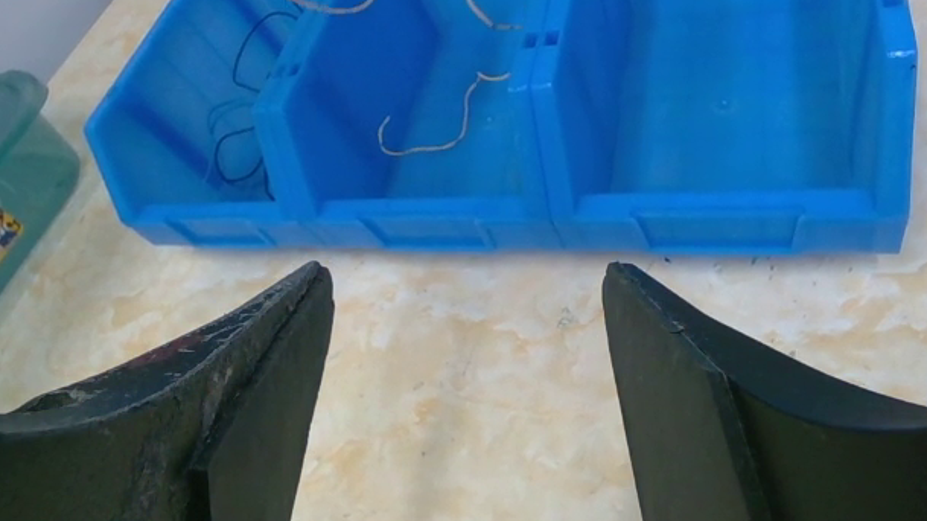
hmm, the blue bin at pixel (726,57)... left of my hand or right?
Right
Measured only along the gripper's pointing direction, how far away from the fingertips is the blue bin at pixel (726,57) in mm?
247 mm
